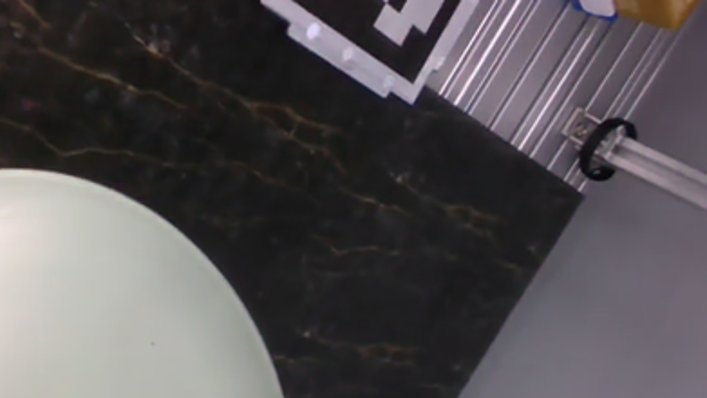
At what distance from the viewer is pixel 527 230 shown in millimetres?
832

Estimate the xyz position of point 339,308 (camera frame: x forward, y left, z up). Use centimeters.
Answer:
(68.2, 1.2, -9.2)

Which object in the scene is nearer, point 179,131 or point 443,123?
point 179,131

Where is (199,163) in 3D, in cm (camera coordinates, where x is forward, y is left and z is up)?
(51.1, 9.7, 2.2)

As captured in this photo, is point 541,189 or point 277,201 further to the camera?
point 541,189

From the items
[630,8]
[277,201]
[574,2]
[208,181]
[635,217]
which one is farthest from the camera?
[635,217]

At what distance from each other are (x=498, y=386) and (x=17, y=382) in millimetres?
877

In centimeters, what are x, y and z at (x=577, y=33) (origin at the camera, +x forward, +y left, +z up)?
(72.9, -19.3, 14.3)

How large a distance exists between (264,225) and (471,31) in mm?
217

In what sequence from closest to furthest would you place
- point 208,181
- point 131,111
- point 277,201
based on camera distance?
1. point 131,111
2. point 208,181
3. point 277,201

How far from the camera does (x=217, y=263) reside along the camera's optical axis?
56.1 centimetres

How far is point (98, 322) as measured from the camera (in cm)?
21.8

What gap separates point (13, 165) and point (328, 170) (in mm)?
234

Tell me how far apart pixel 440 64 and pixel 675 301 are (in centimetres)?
48.2

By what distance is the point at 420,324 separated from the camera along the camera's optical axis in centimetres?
78.1

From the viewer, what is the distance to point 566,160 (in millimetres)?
816

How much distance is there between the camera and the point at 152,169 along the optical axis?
0.489 meters

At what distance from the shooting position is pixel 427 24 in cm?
58.8

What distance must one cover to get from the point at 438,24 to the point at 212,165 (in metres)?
0.198

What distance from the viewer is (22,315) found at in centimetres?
21.8

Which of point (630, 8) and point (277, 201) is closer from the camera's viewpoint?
point (277, 201)

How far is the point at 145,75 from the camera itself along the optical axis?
1.498 feet

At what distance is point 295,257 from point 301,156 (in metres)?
0.087
